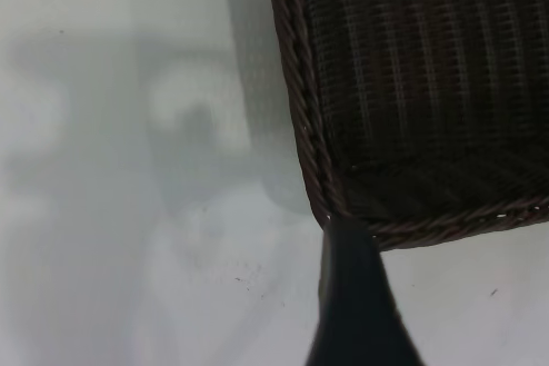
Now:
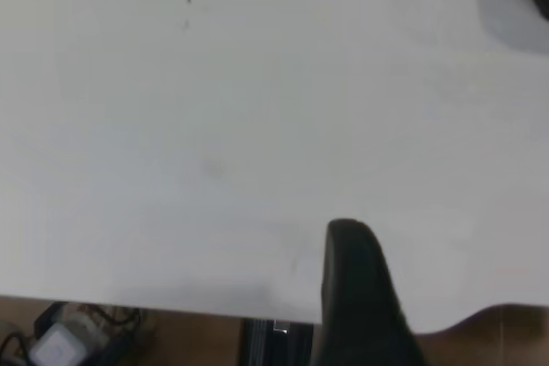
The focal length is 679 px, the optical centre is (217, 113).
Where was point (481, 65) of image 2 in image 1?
[274, 243]
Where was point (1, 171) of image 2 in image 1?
out of view
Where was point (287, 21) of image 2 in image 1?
[56, 252]
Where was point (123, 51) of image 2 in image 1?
out of view
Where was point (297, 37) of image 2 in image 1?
[72, 268]
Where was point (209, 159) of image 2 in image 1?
out of view
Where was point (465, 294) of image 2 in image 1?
out of view
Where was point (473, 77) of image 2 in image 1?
[269, 259]
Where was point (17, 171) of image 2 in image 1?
out of view
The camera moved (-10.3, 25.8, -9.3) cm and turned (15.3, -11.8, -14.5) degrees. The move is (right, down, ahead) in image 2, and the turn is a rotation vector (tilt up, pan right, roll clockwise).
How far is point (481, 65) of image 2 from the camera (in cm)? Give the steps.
Same point in image 1: (274, 243)
Lens distortion: small
With the camera's turn undone = (274, 243) rotated by (-15.3, 11.8, 14.5) degrees = (367, 485)
Shift in y = 485 - 65 = 420 px
Pixels from centre = 485 - 113 = 372 px
Depth = (focal length · move down - pixels from centre · move ahead) / shift = (679 · 25.8 - 372 · (-9.3)) / 420 = (17518.2 - (-3459.6)) / 420 = 20977.8 / 420 = 49.9 cm
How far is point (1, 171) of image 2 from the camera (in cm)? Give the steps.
Same point in image 1: out of view, so can't triangulate
Estimated depth ≈ 49.6 cm
